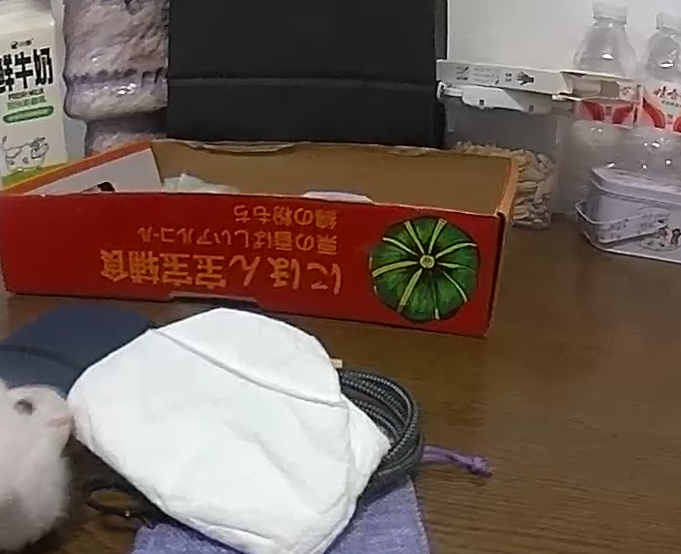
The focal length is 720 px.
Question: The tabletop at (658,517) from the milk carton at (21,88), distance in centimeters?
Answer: 66

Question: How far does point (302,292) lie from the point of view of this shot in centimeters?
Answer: 41

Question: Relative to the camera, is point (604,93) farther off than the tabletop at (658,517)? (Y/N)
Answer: Y.

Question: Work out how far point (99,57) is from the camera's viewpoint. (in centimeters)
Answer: 66

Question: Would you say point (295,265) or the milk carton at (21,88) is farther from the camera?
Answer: milk carton at (21,88)

